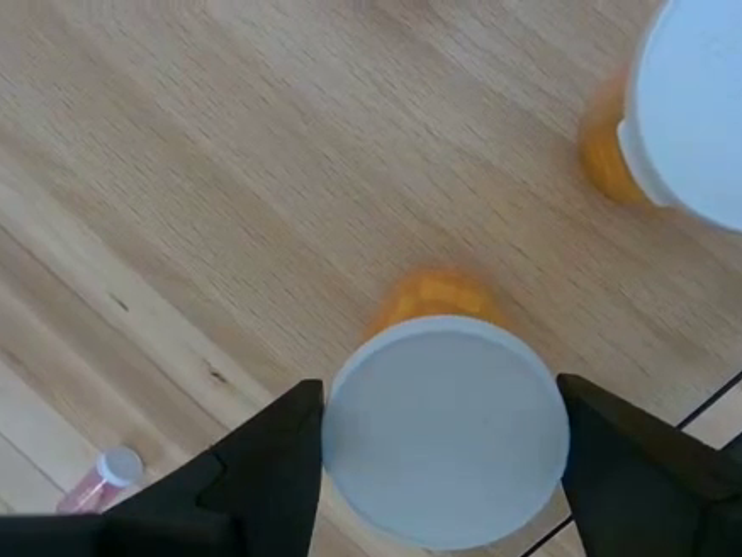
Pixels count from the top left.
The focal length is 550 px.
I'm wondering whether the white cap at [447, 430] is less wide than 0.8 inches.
No.
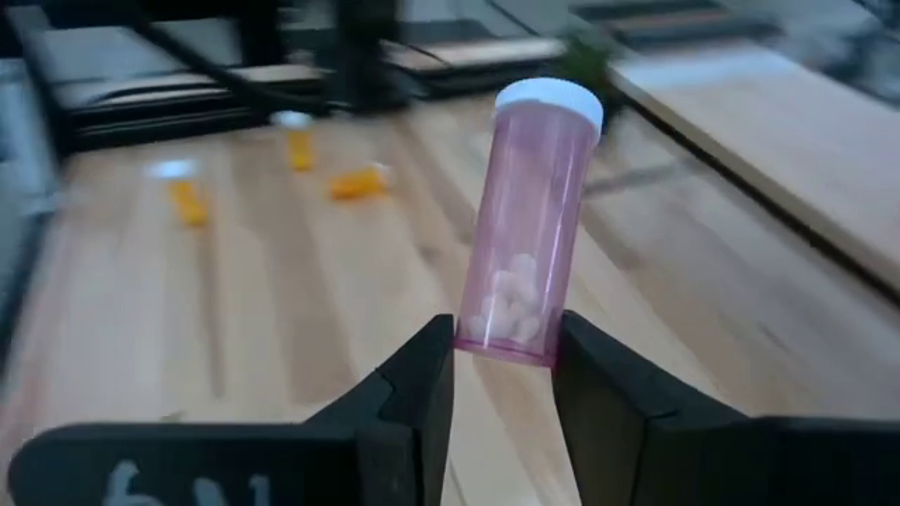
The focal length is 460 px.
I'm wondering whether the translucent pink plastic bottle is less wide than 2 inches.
Yes.
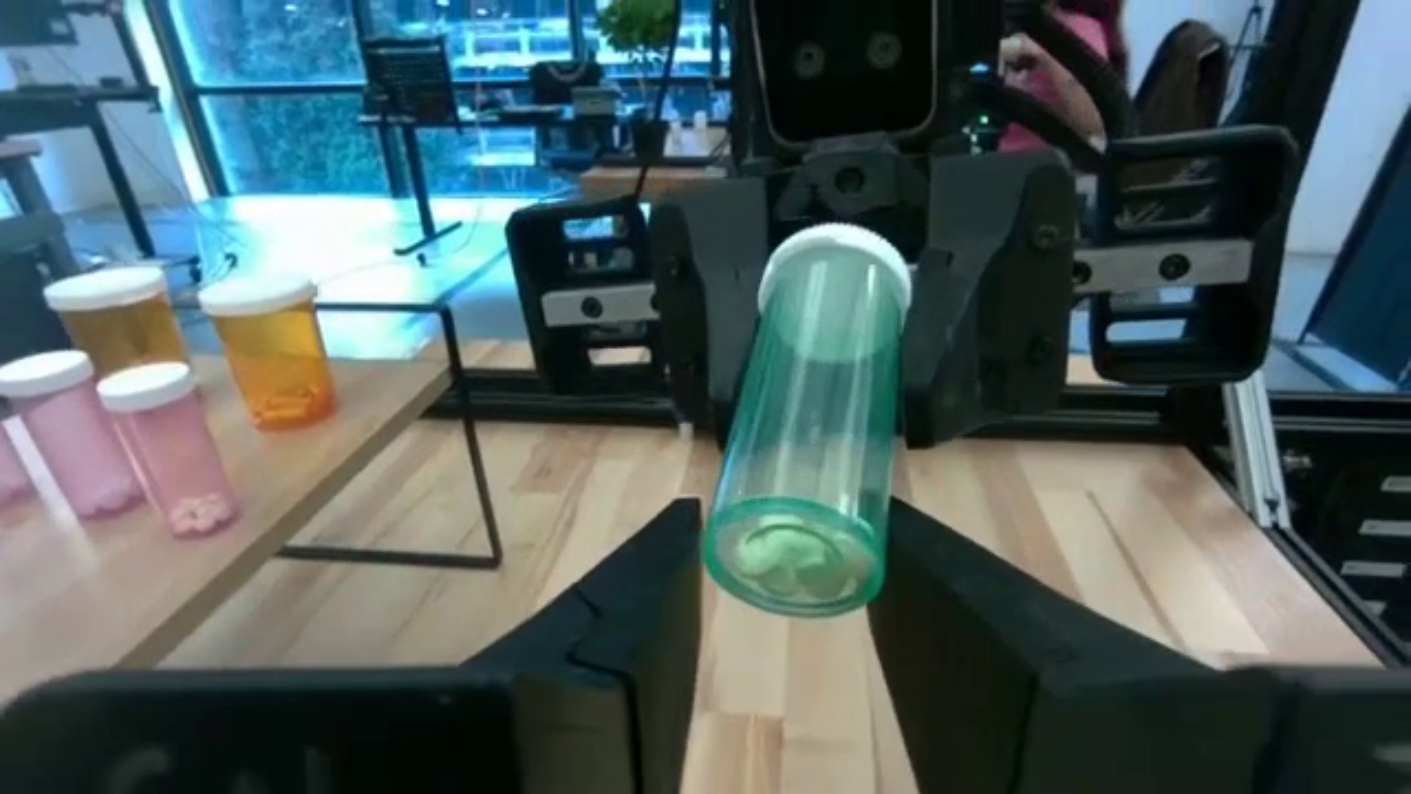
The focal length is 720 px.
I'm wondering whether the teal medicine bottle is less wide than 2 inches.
Yes.
